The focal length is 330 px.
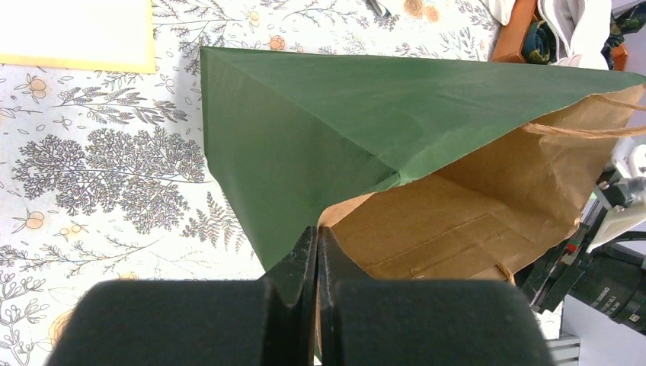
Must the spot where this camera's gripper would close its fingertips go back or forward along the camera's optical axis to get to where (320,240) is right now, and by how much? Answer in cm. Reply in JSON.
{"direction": "back", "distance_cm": 2.8}

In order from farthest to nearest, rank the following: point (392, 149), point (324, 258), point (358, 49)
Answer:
point (358, 49) > point (392, 149) > point (324, 258)

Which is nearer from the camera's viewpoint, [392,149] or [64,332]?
[64,332]

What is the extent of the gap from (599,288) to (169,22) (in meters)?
0.456

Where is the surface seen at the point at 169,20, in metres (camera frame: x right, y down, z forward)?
(-0.160, -0.170, 0.334)

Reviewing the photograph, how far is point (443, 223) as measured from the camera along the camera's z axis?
25.4 centimetres

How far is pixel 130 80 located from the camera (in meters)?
0.317

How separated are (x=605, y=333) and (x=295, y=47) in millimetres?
855

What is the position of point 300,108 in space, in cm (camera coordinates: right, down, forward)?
(-1.2, -3.8, 16.2)

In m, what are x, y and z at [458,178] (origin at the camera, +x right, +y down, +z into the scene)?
(0.121, -0.007, 0.293)

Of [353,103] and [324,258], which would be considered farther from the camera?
[353,103]

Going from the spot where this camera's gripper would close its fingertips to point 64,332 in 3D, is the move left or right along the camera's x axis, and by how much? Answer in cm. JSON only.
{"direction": "left", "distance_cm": 2.3}

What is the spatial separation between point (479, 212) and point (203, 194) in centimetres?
26.9

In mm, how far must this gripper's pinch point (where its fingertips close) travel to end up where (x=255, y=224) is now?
75

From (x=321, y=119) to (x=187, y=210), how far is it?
24.7 cm

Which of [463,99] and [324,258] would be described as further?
[463,99]

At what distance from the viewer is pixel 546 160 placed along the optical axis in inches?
9.48

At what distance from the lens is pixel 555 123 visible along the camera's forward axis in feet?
0.749

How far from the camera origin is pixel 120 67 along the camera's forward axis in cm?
31.2

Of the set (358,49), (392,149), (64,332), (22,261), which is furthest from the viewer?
(358,49)

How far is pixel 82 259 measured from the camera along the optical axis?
0.300 m

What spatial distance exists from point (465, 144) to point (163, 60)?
0.316 metres

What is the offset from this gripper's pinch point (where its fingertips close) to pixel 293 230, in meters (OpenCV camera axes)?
(-0.013, 0.004, 0.016)

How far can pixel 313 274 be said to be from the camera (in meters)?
0.094

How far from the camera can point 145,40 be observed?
32.0 centimetres

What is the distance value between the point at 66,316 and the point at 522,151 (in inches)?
16.39

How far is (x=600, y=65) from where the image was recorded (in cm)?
46.5
